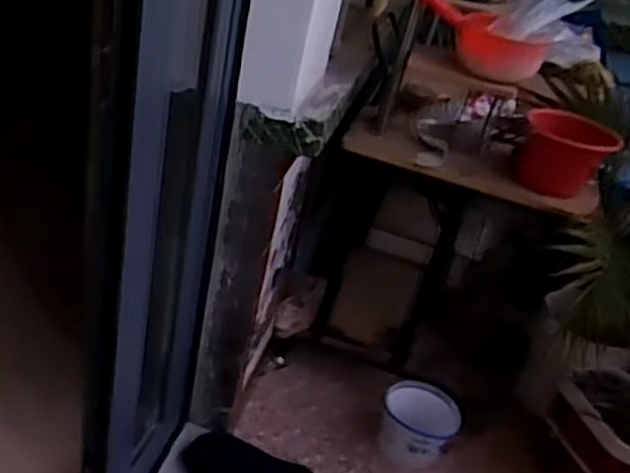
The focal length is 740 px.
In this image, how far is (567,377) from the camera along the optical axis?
171.2cm

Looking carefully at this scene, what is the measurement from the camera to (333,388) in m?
2.052

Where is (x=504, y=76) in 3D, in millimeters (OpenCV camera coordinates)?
(390, -333, 1660)

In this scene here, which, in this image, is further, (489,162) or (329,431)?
(329,431)

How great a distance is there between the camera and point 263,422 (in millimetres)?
1883

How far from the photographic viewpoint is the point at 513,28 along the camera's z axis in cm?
158.7

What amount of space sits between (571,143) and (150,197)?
0.894m

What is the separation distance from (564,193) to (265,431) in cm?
91.4

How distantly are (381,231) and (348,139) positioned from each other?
908mm

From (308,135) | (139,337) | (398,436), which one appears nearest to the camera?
(139,337)

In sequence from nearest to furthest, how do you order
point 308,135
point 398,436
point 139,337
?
point 139,337, point 308,135, point 398,436

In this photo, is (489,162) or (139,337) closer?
(139,337)

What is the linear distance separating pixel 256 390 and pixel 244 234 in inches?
25.13

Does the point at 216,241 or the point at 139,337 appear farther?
the point at 216,241

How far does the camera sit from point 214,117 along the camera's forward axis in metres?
1.368

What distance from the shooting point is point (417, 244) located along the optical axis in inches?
99.68

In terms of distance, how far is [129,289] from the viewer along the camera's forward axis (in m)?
1.202

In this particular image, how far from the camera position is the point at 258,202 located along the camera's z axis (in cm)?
152.2

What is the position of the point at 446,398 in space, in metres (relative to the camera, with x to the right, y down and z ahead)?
(0.315, 0.400, 1.848)

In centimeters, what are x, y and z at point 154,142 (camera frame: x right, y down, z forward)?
(-24.7, -14.3, 112.6)

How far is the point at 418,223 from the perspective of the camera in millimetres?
2497

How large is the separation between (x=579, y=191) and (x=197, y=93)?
885 millimetres

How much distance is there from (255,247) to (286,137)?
10.65 inches
